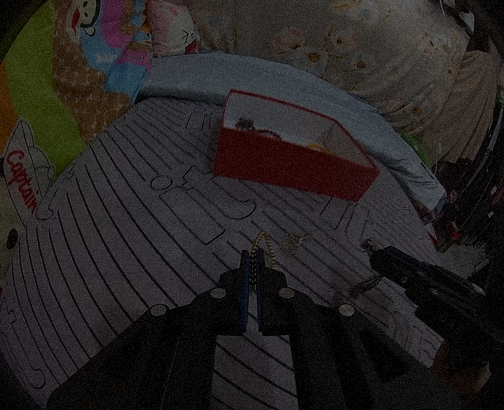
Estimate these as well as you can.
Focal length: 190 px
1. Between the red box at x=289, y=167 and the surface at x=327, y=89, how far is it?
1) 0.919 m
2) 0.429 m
1
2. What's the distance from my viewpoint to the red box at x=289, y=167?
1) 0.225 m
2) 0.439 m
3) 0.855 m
1
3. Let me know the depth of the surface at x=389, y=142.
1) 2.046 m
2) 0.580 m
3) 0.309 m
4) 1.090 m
2
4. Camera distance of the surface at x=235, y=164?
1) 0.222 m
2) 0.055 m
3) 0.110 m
1
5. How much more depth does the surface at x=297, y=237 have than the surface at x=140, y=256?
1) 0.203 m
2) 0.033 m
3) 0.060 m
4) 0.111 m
3
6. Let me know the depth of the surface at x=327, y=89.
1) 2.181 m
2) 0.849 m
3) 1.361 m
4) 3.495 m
2
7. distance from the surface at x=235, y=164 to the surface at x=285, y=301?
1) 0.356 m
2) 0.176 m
2
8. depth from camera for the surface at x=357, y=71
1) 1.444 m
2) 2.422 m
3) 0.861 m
3
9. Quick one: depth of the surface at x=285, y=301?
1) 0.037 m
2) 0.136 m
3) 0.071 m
3
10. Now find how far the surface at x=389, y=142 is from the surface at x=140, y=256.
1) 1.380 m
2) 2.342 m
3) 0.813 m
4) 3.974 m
3
